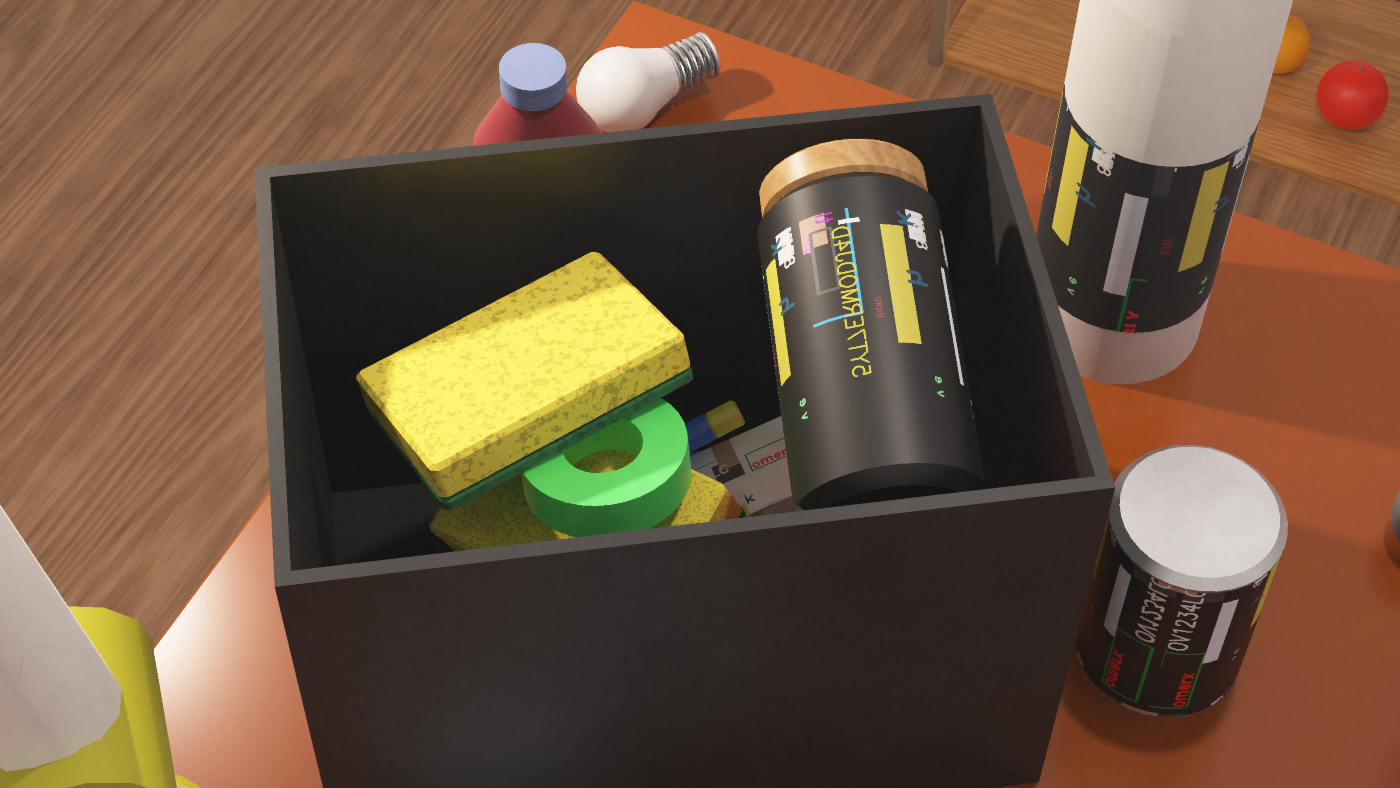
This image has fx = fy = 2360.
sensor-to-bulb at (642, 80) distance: 122.5 cm
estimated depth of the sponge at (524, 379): 92.1 cm
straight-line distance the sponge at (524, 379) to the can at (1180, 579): 27.8 cm
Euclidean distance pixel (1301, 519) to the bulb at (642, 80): 40.0 cm
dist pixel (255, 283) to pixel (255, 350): 8.8 cm
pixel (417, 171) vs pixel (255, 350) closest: pixel (417, 171)
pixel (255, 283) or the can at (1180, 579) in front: the can at (1180, 579)
